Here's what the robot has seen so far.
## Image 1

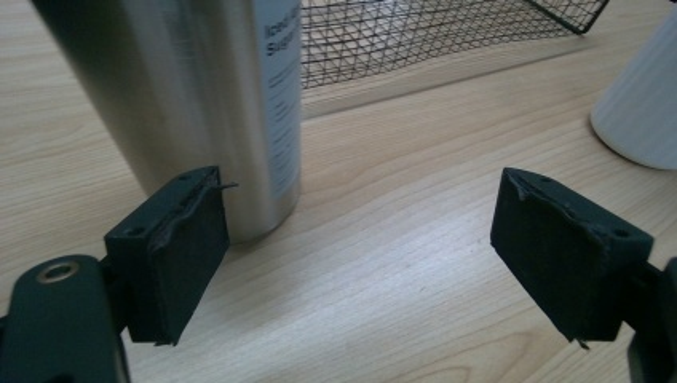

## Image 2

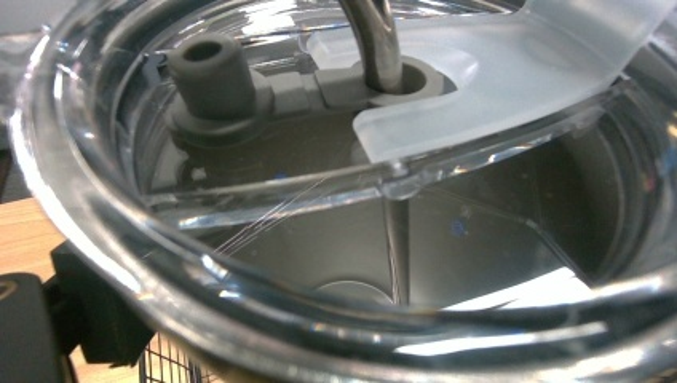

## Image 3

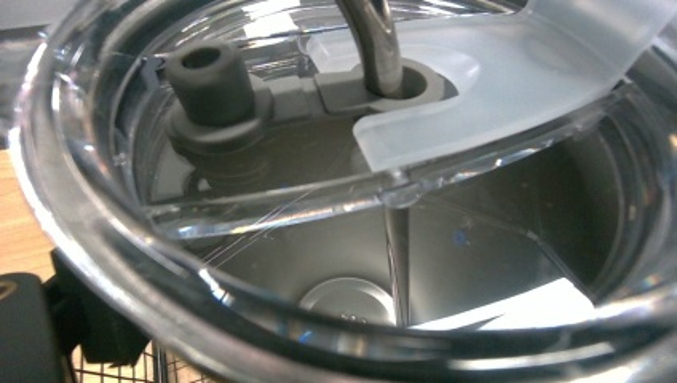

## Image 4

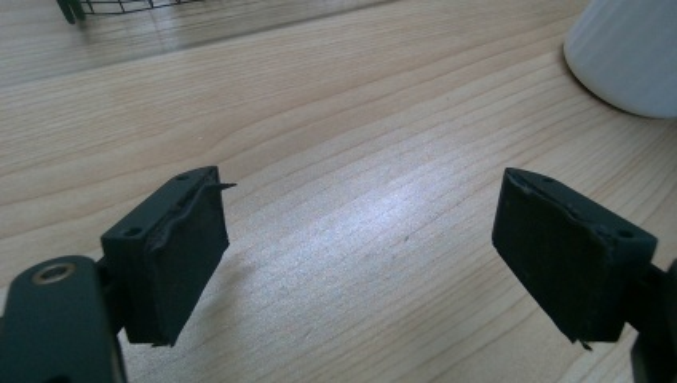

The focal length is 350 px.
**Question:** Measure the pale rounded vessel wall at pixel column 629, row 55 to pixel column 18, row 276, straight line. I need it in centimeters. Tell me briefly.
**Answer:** Looks like 25 centimeters.

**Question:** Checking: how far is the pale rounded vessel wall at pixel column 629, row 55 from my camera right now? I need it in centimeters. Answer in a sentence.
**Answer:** The depth is 18 centimeters.

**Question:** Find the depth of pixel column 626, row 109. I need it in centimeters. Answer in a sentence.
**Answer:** Pixel column 626, row 109 sits about 19 centimeters away.

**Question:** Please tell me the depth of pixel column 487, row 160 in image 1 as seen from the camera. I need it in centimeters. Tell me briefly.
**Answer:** Looks like 25 centimeters.

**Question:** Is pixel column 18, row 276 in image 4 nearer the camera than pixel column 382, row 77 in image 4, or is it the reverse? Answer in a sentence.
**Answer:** That's pixel column 18, row 276 in image 4.

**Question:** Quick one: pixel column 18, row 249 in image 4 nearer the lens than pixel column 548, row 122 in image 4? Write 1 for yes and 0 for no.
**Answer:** 1

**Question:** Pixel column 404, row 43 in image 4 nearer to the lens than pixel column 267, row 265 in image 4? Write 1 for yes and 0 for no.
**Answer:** 0

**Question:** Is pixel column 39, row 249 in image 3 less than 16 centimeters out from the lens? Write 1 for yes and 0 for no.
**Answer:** 0

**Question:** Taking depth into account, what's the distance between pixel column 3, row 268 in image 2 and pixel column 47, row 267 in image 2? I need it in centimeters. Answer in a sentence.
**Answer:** My estimate is 3 centimeters.

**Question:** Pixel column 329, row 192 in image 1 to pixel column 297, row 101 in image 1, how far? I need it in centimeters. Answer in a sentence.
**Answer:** That's roughly 8 centimeters.

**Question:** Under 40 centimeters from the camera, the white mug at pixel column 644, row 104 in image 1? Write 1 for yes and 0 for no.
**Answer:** 1

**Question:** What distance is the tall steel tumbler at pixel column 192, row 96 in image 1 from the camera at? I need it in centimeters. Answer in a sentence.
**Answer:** It's about 12 centimeters away.

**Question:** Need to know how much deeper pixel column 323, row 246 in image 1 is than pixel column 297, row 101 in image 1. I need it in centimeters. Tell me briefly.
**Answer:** Roughly 4 centimeters.

